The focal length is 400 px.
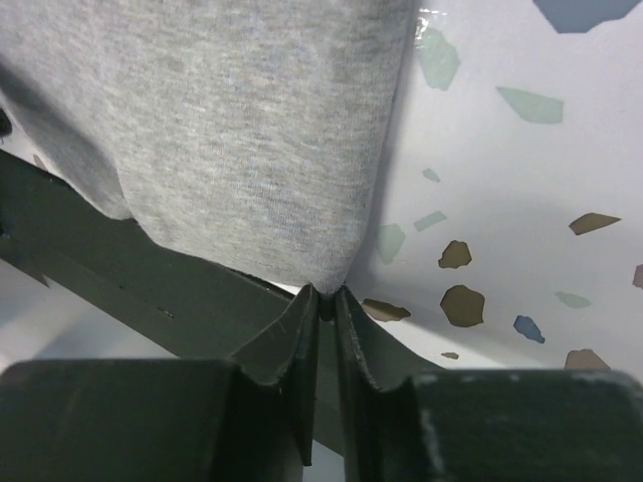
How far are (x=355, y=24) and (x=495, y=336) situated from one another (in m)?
0.103

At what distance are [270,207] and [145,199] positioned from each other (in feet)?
0.181

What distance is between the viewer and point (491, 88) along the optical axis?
0.089 m

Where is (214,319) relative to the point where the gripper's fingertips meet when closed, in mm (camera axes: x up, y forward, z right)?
(-21, 61, -60)

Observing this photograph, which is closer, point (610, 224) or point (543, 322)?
point (610, 224)

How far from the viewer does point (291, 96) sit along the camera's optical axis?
103 millimetres

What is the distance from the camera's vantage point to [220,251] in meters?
0.150

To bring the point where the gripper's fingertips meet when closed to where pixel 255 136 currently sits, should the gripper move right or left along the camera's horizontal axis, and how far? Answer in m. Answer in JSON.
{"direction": "left", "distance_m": 0.020}

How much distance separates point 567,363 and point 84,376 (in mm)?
134

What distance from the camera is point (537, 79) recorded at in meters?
0.084

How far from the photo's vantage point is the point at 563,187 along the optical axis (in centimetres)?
9.4

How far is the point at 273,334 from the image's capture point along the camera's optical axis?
96 mm

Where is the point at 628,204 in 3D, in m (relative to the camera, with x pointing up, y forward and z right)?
(0.010, 0.089, 0.068)

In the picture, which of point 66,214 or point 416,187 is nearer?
point 416,187

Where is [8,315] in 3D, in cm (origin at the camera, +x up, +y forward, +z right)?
(-7.7, 44.0, -36.1)

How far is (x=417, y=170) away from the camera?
0.360 ft

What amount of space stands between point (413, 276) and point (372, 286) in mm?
18

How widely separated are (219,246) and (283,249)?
0.030m

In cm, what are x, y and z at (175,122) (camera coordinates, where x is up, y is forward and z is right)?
(4.0, 12.5, -4.9)

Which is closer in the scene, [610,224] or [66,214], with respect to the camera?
[610,224]

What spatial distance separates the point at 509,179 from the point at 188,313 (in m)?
0.183

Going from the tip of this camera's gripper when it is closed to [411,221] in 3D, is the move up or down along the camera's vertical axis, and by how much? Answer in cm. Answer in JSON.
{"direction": "up", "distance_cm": 2.6}

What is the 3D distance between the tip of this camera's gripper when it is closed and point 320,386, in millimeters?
69

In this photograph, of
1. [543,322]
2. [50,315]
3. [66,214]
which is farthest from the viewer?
[50,315]

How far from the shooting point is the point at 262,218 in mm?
129

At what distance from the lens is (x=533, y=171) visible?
95 mm

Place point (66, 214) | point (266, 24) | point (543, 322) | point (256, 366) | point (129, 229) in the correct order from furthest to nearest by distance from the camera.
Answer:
point (66, 214), point (129, 229), point (543, 322), point (266, 24), point (256, 366)
